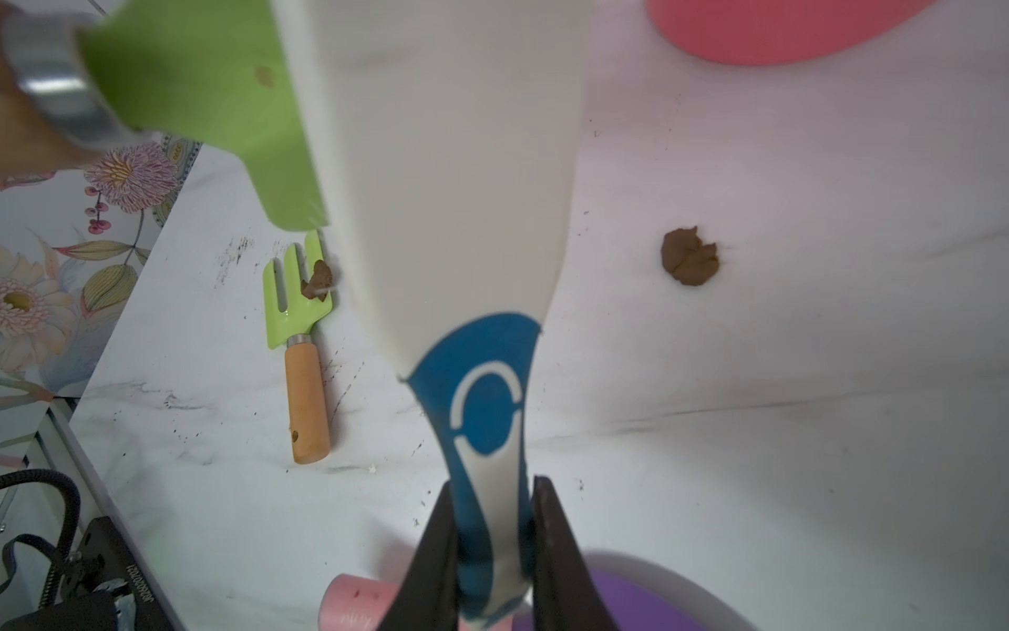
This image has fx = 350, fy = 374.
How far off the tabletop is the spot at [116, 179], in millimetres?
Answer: 36
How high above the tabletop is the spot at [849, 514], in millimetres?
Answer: 0
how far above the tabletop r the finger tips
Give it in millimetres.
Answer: 107
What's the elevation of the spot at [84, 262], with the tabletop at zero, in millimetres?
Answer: 28
